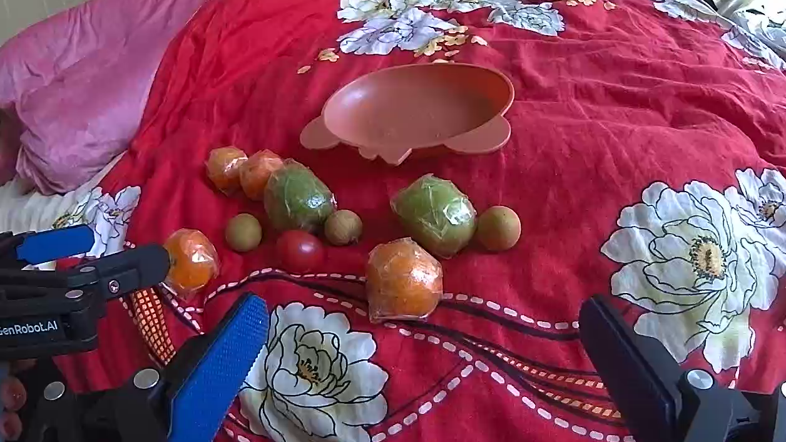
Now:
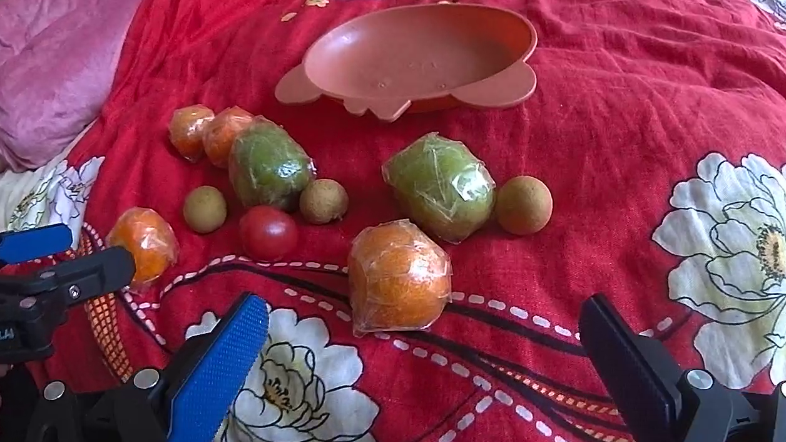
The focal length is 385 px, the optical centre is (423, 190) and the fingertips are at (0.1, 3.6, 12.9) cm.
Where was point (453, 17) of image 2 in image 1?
[446, 75]
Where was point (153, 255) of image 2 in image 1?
[201, 267]
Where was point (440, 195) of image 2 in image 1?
[434, 220]
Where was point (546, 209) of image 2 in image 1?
[515, 230]
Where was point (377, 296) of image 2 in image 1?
[388, 290]
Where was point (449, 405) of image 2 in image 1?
[440, 372]
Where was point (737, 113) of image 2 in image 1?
[686, 147]
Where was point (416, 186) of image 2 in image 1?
[416, 214]
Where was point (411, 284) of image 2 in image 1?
[413, 281]
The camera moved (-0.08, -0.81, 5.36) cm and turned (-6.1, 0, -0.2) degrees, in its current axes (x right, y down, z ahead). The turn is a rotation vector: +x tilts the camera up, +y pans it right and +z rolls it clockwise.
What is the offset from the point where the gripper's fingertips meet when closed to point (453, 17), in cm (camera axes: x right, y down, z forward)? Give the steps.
Match in image 1: (446, 75)
Lens distortion: too large to triangulate
Depth by eye ~ 27.4 cm
Right of the camera ~ 2.3 cm
Down from the camera ~ -13.3 cm
From the fingertips = (right, down, depth) - fingertips = (2.3, -13.3, 27.4) - (0.1, 3.6, 12.9) = (2.2, -16.9, 14.5) cm
Between the fingers? no
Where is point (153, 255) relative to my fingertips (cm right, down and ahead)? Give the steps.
Match in image 1: (201, 267)
Lens distortion: too large to triangulate
Depth by eye ~ 16.0 cm
Right of the camera ~ -13.9 cm
Down from the camera ~ 3.3 cm
From the fingertips = (right, down, depth) - fingertips = (-13.9, 3.3, 16.0) - (0.1, 3.6, 12.9) = (-14.0, -0.3, 3.1) cm
Between the fingers? no
